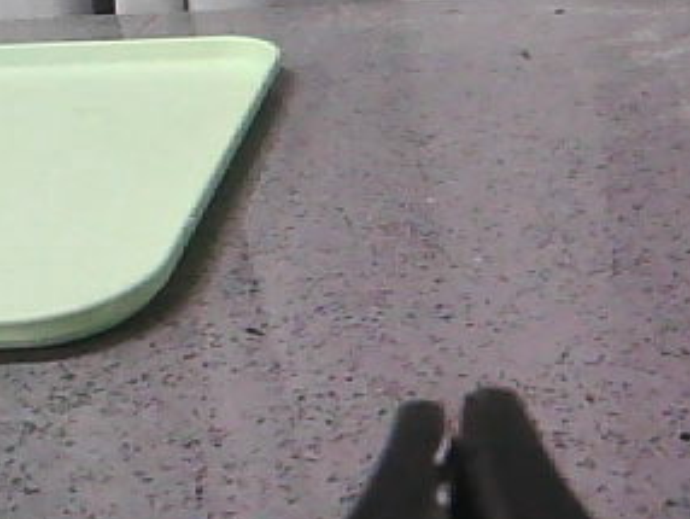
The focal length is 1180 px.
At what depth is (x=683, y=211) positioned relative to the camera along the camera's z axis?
381mm

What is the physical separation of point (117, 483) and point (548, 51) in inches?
13.10

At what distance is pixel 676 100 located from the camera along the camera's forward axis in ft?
1.55

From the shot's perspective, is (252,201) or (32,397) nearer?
(32,397)

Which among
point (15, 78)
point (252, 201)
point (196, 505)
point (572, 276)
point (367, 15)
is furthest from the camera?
point (367, 15)

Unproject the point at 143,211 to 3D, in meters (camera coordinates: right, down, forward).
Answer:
(-0.069, -0.017, 0.417)

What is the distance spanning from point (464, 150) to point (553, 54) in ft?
0.40

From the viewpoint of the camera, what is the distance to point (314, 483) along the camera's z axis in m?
0.28

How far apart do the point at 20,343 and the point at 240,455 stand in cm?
8.5

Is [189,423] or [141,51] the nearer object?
[189,423]

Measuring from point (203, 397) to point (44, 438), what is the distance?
0.128 feet

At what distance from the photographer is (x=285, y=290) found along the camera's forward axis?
360 millimetres

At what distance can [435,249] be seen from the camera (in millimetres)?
375

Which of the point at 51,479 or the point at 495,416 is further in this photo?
the point at 51,479

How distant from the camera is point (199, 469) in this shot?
28.8 centimetres

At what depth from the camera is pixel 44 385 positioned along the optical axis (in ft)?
1.08

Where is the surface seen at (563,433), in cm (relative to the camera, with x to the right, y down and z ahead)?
(5.2, 4.1, 28.4)

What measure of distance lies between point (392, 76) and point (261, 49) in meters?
0.06

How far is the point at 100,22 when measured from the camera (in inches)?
26.20

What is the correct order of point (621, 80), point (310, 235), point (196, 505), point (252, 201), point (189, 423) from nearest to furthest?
point (196, 505)
point (189, 423)
point (310, 235)
point (252, 201)
point (621, 80)

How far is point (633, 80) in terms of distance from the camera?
0.50m

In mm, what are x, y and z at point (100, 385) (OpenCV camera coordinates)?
(-64, 32, 325)

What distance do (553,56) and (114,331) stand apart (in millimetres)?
272
